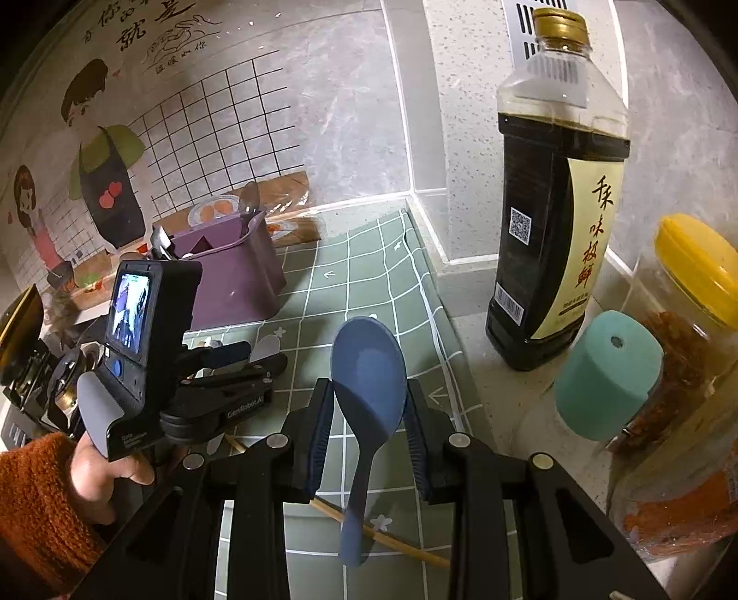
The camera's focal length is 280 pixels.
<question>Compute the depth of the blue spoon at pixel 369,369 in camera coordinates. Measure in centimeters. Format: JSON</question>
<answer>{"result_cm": 11.6}</answer>
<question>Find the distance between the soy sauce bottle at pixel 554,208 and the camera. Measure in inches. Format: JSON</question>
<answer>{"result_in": 4.9}</answer>
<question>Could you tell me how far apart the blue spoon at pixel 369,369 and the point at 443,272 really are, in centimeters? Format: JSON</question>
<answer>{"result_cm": 15.8}</answer>
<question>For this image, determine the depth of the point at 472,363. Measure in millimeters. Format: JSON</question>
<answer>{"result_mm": 235}</answer>
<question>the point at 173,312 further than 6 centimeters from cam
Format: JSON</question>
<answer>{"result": true}</answer>
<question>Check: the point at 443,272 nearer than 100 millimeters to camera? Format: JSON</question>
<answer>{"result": false}</answer>
